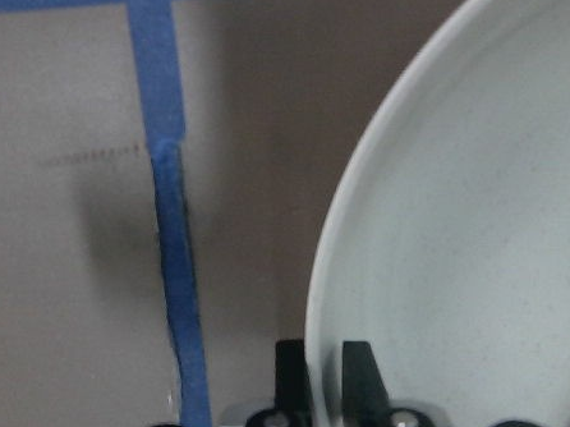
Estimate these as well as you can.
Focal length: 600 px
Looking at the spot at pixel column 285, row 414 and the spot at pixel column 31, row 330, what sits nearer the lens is the spot at pixel column 285, row 414.
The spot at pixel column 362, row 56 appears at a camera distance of 15 cm.
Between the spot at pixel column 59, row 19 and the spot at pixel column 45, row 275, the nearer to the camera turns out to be the spot at pixel column 59, row 19.
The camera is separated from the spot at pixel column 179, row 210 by 15 cm.
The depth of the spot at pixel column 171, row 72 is 14 cm.
